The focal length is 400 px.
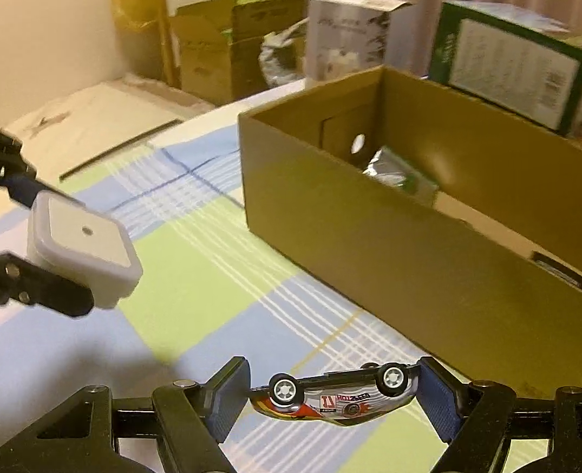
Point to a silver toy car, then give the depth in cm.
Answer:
(334,394), 11.9 cm

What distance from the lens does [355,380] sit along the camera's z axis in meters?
0.122

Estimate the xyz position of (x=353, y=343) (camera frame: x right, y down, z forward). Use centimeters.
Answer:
(4.8, 8.4, 30.8)

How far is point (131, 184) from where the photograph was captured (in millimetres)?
475

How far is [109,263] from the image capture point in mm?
188

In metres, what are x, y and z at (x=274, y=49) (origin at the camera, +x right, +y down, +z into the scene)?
(-0.063, -0.582, 1.167)

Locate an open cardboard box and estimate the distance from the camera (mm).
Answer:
(442, 262), 241 mm

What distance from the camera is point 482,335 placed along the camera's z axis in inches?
9.60

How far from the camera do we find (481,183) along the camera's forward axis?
1.350 feet

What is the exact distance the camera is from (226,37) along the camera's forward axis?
113.1 cm

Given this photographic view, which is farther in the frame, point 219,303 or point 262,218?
point 262,218

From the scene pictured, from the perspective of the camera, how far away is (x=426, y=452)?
0.770ft

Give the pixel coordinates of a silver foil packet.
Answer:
(388, 169)

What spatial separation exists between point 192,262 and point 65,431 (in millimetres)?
308

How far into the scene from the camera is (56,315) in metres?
0.320

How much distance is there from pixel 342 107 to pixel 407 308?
23.2cm

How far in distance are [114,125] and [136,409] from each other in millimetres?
1315

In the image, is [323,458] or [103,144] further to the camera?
[103,144]

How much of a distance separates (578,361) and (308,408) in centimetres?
18.5
